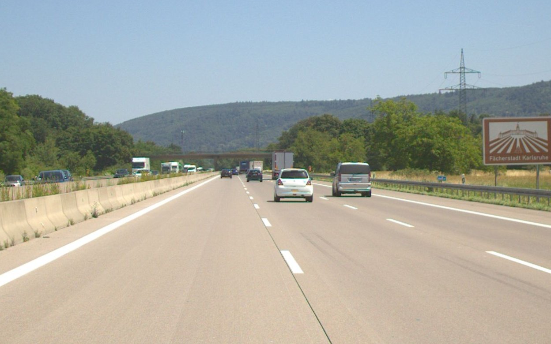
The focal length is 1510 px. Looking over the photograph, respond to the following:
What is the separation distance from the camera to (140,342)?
43.2 ft

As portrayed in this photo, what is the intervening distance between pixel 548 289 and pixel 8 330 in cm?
793

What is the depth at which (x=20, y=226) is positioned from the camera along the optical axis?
1162 inches

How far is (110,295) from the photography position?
58.8ft

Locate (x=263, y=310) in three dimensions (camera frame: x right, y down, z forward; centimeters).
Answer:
(-13, 147, 1618)

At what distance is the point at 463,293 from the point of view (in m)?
18.5

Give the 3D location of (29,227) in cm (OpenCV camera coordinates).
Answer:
(-493, 112, 3044)

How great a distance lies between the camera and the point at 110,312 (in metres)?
16.0

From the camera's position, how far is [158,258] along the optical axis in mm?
25304

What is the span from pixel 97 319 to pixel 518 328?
419 centimetres

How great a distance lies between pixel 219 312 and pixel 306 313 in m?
0.92

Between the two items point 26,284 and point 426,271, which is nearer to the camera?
point 26,284

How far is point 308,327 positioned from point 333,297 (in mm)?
3528

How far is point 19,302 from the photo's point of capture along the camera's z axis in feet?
55.6

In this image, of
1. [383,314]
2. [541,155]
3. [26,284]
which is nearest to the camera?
[383,314]

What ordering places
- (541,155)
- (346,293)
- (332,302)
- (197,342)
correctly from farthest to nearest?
(541,155) > (346,293) > (332,302) > (197,342)

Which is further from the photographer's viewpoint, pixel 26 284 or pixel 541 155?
pixel 541 155

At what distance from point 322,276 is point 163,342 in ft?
26.6

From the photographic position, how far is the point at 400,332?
14196 mm

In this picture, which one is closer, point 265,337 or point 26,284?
point 265,337

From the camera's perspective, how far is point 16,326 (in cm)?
1447

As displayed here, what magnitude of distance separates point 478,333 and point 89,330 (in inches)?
144

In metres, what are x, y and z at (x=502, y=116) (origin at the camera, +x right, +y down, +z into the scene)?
(11.54, -2.82, 76.60)
